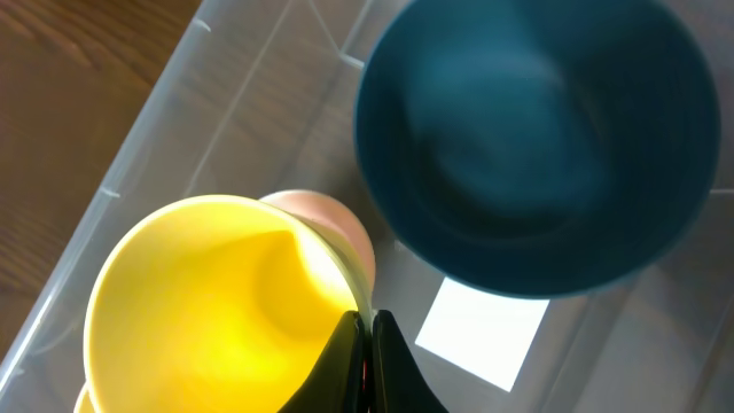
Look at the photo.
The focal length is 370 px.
Which object lies further away from the lens, pixel x=180, y=148 or pixel x=529, y=263?
=> pixel x=180, y=148
What's the distance from my viewpoint to pixel x=686, y=329, in mm?
=> approx. 251 millimeters
What's the depth to pixel x=664, y=208, in mm?
=> approx. 175 millimeters
Can you tell how far pixel x=575, y=57 is from the camera, in mm?
=> approx. 215 millimeters
From where this photo was taken, how far away is pixel x=415, y=204, in mm?
=> approx. 228 millimeters
Pixel x=415, y=204 to pixel x=664, y=208, how far, in mm?
=> approx. 123 millimeters
Could you estimate how far pixel x=384, y=228 is from the camera, in mm?
=> approx. 270 millimeters
need distance pixel x=529, y=263 to pixel x=686, y=329
Report lengths in mm.
=> approx. 148 millimeters
